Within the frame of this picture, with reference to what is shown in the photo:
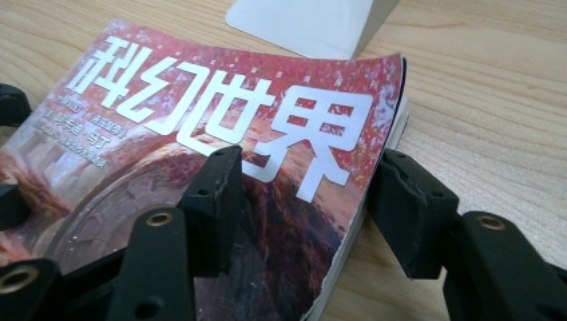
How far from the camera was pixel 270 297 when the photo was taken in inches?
3.52

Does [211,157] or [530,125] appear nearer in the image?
[211,157]

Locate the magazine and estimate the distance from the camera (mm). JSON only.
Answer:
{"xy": [201, 121], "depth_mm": 131}

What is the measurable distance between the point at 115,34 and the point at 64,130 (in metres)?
0.07

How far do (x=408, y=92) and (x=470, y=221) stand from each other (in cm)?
7.7

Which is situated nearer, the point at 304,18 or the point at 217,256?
the point at 217,256

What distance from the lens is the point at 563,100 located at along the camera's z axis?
0.11 metres

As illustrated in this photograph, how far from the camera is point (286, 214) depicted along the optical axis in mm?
83

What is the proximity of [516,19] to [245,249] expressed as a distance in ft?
0.51

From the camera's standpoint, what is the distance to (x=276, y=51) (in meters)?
0.15

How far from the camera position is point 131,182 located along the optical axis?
0.425 feet

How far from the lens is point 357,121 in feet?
0.28

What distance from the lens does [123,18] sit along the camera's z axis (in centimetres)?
18.7

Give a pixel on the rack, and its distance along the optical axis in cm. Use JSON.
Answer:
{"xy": [304, 23], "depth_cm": 15.3}

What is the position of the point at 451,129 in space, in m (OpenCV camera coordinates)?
(0.069, -0.013, 0.118)

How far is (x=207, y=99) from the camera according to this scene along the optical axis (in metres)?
0.14

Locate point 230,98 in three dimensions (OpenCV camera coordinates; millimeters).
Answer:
(-23, -28, 131)

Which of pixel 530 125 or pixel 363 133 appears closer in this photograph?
pixel 363 133

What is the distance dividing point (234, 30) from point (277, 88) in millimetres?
74
